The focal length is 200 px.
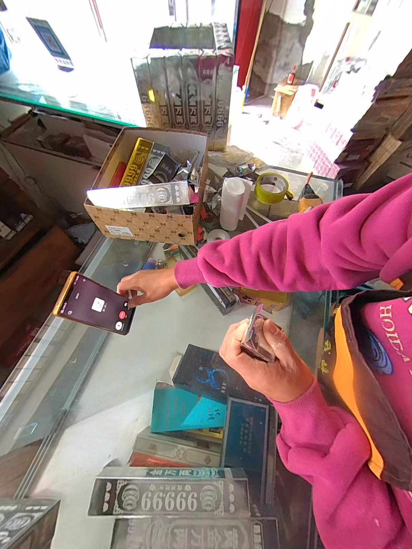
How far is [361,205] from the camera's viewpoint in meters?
0.246

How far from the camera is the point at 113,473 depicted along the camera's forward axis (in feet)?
1.032

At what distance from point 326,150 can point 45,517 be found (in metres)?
2.185

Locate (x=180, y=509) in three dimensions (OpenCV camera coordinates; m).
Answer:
(-0.037, 0.336, 0.291)

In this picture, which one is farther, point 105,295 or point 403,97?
point 403,97

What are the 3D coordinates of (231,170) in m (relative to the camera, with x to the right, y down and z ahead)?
(0.070, -0.294, 0.572)

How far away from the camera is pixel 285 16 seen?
5.025 ft

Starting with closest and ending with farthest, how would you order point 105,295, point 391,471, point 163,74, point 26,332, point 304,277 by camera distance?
point 391,471 → point 304,277 → point 105,295 → point 163,74 → point 26,332

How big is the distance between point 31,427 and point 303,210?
0.840m

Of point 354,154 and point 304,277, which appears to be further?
point 354,154

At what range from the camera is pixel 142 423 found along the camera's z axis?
0.549m

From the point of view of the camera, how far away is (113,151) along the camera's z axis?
52.2 cm

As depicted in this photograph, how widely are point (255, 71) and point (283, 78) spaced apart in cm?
32.2

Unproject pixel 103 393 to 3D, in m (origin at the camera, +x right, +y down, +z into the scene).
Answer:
(-0.289, 0.333, 0.572)

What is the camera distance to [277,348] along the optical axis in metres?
0.223

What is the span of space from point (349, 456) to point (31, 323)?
1478 mm

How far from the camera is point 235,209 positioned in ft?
1.598

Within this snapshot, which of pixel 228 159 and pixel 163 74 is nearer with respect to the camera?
pixel 163 74

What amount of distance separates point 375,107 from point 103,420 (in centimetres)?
201.5

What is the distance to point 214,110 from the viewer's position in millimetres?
579

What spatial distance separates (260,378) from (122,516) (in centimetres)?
29.7

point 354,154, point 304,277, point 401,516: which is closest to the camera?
point 401,516

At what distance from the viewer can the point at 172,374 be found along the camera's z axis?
555 millimetres
